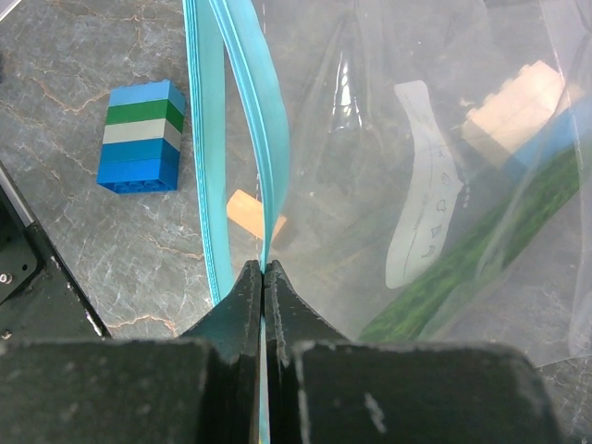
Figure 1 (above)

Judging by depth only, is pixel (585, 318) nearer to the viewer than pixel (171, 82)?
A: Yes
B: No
A
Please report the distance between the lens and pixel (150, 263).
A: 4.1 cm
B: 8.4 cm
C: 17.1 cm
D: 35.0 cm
D
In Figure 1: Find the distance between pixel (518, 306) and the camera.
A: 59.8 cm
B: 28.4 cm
B
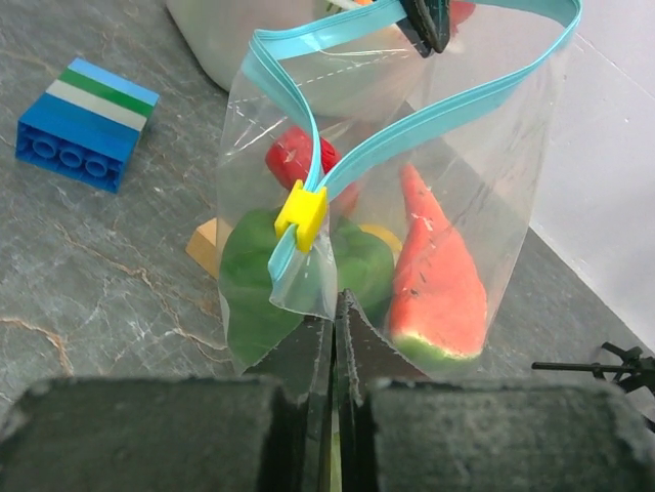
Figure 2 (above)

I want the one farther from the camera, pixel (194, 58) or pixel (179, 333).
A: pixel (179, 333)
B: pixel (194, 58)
B
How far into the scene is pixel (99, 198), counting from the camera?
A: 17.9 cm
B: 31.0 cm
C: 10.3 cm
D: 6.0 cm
B
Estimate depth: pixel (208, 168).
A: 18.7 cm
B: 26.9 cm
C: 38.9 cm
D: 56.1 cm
C
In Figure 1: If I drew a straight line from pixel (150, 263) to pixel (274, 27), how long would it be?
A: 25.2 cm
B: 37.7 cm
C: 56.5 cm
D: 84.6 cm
A
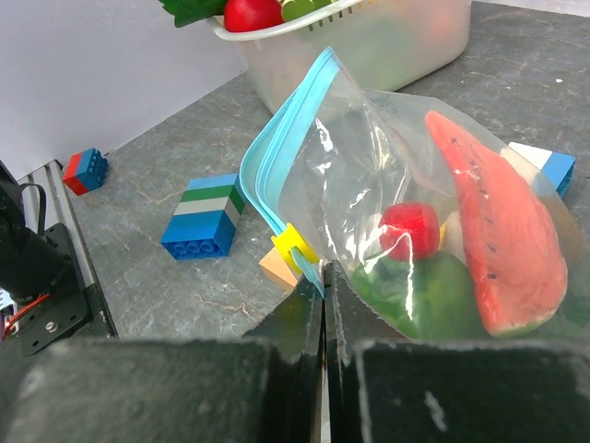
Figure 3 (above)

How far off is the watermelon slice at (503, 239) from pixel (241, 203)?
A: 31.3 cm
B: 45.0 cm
A
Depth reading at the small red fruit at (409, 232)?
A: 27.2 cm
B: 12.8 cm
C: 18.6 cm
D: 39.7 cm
C
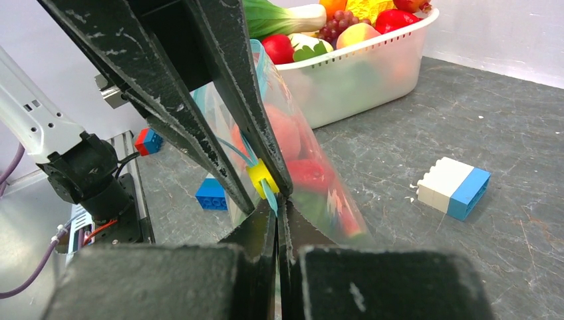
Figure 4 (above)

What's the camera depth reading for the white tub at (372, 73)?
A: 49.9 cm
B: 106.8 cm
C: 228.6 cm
A
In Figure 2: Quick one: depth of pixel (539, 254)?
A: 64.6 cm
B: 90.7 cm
A
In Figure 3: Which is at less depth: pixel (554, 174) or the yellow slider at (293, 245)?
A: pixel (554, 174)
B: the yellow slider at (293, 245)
B
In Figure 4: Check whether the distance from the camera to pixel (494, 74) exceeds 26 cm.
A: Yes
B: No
A
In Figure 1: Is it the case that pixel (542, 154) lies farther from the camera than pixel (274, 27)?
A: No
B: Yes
A
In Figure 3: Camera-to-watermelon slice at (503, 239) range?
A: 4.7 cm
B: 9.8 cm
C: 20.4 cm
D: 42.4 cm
C
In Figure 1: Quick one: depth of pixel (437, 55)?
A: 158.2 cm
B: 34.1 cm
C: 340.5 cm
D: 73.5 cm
B
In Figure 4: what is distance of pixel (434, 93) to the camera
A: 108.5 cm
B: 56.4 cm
B
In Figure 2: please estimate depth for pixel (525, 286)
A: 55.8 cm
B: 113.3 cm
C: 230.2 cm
A
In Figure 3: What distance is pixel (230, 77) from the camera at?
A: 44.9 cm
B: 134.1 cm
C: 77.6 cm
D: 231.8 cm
C
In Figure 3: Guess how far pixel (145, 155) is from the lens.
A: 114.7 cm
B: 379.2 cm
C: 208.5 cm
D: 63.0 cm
D
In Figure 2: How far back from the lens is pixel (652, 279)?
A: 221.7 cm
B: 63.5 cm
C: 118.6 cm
B
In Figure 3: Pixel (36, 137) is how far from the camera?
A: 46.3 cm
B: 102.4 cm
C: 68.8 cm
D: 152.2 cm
C
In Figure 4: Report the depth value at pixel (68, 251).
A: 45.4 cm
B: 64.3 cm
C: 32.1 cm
A
